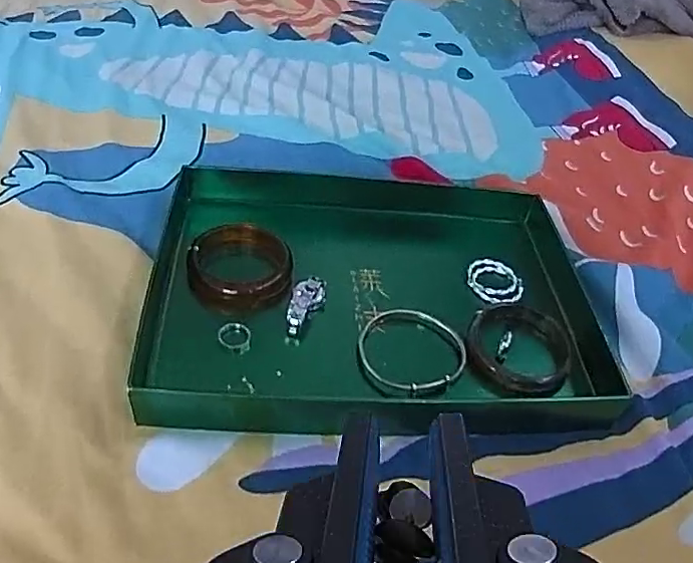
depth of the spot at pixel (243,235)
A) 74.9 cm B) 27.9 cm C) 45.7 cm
C) 45.7 cm
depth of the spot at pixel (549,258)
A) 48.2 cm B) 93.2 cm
A) 48.2 cm
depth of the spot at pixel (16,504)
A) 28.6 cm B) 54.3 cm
A) 28.6 cm
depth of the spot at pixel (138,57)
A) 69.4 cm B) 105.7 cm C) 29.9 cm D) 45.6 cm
A) 69.4 cm
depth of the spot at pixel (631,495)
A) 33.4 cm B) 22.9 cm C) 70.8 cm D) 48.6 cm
A) 33.4 cm
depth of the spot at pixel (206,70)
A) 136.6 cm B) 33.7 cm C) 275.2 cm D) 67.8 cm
D) 67.8 cm
